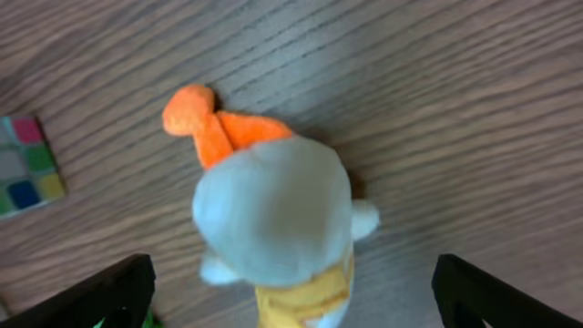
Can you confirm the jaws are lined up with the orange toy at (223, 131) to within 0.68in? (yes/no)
no
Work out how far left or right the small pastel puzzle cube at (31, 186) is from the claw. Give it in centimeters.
About 15.5cm to the left.
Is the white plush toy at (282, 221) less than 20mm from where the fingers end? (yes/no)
no
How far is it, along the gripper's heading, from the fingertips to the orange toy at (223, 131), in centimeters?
8.6cm forward.
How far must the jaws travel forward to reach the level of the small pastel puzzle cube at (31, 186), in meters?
Looks like 0.081m.
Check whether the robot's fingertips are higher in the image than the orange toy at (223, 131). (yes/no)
No.
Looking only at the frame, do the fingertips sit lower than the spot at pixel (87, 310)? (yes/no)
No.
